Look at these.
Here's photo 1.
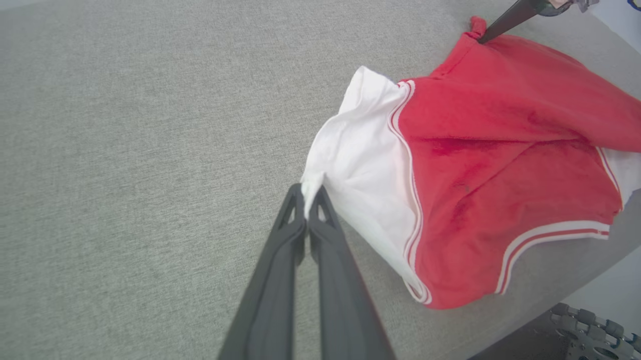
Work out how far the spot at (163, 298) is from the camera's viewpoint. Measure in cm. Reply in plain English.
Estimated at 15.5 cm.
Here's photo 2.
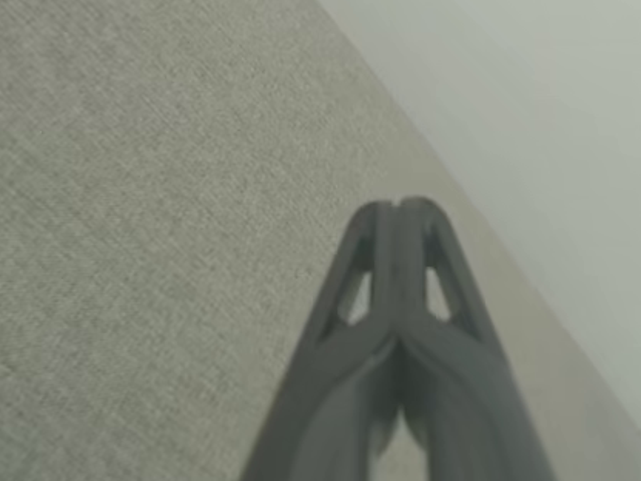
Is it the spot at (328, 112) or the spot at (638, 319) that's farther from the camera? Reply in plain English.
The spot at (638, 319) is deeper.
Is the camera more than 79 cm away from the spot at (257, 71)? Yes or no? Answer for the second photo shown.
no
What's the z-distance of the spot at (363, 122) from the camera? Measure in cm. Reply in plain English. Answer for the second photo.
I'd say 38.1 cm.
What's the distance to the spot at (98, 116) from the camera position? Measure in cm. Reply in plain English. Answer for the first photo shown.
That's 20.0 cm.
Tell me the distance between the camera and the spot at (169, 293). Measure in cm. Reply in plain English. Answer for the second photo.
23.1 cm, roughly.
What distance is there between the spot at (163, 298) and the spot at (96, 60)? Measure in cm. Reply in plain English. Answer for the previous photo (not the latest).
~23.8 cm
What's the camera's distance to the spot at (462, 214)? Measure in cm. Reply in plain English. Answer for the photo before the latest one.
About 19.5 cm from the camera.
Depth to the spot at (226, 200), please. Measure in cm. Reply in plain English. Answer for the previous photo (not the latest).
Estimated at 18.2 cm.
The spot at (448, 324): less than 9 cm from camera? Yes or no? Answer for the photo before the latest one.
no
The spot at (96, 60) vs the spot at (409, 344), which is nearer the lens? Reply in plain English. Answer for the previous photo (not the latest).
The spot at (409, 344) is closer.
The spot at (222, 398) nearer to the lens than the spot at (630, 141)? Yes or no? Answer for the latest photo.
yes
